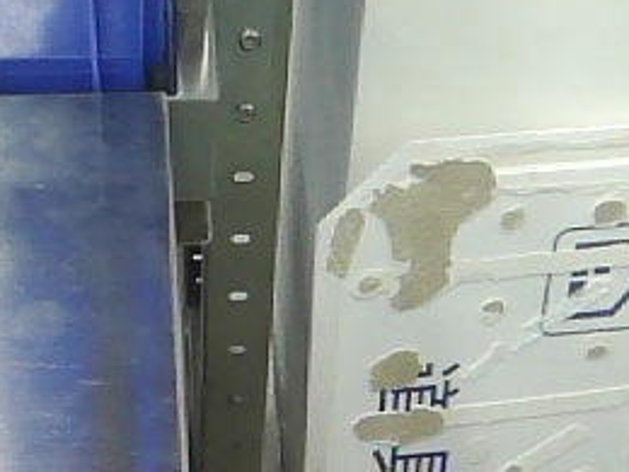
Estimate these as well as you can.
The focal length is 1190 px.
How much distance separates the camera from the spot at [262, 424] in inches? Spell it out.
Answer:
thirty-seven inches
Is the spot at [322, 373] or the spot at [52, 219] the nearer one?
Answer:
the spot at [52, 219]
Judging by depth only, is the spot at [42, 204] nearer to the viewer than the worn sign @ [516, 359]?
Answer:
yes
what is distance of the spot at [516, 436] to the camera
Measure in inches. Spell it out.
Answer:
forty-one inches
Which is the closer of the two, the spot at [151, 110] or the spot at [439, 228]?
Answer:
the spot at [151, 110]
